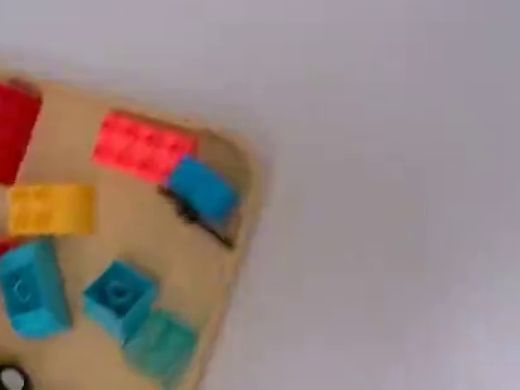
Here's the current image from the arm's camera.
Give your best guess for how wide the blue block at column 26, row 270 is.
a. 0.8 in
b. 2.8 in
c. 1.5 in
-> c
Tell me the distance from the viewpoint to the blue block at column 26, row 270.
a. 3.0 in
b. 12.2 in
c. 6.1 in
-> b
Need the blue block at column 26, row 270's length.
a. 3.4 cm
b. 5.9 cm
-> b
